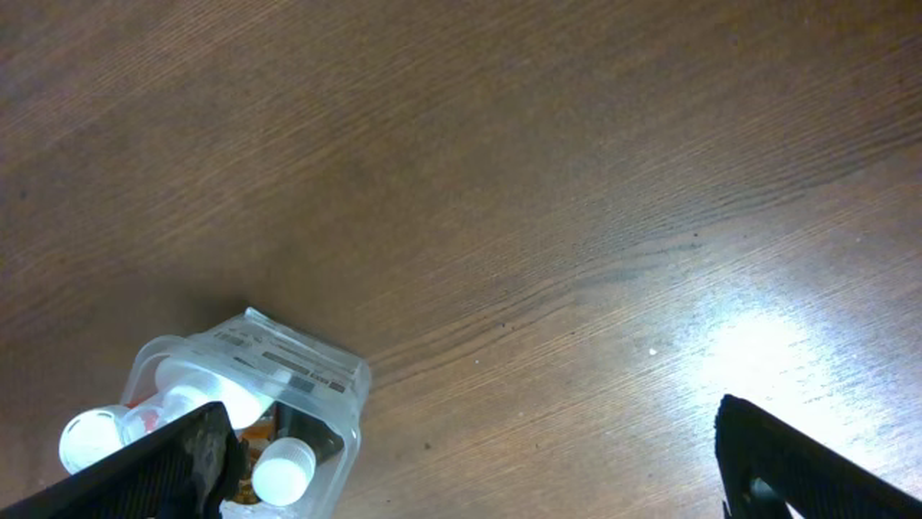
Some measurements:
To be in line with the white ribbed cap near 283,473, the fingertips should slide 0.10 meters to the left.
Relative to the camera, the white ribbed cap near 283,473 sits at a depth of 0.26 meters.
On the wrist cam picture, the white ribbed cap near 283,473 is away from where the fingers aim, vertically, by 0.15 meters down.
